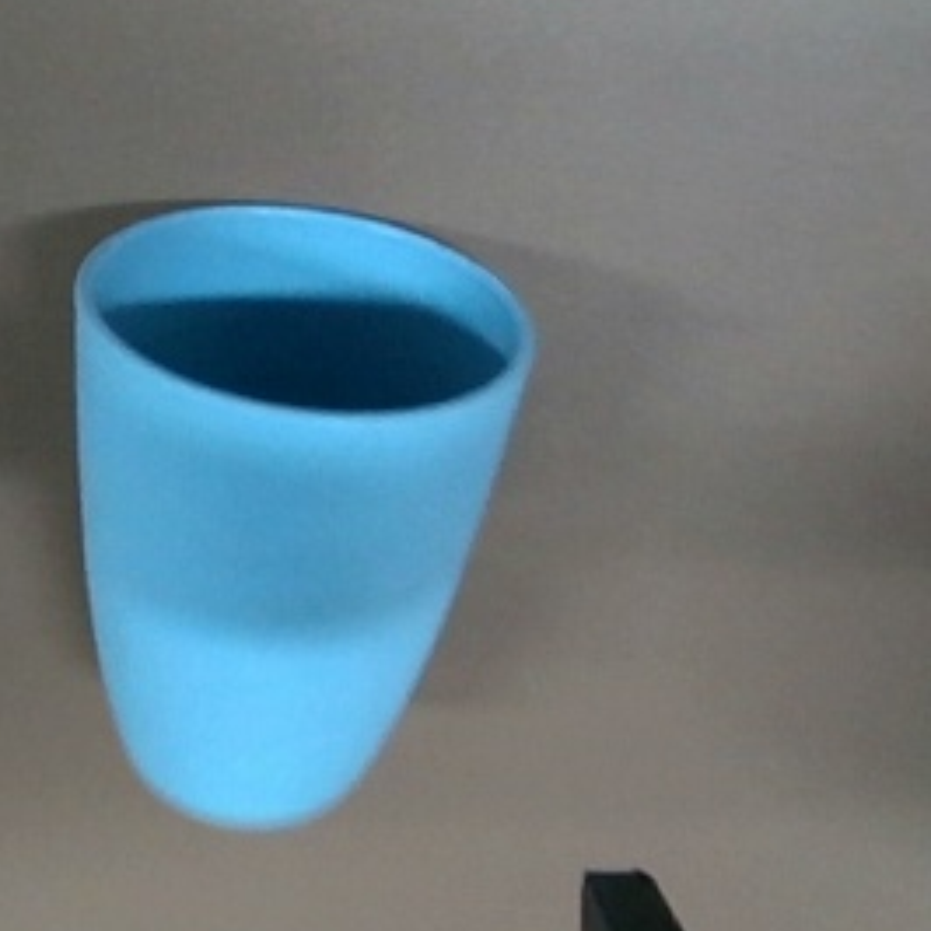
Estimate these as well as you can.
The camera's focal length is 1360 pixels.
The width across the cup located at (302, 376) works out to 7.0 centimeters.
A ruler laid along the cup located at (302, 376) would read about 11.6 centimeters.
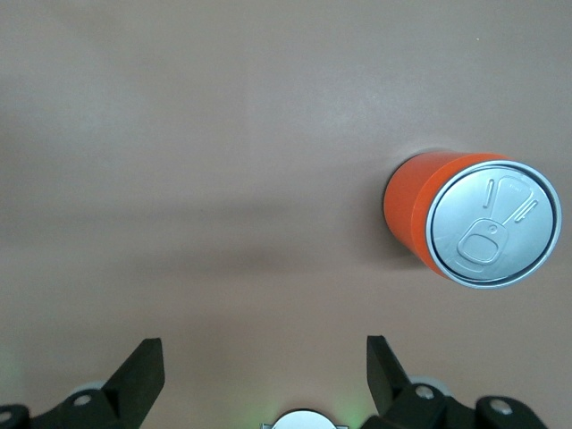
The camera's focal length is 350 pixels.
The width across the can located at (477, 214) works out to 16.5 centimeters.
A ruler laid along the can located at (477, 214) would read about 24.7 centimeters.
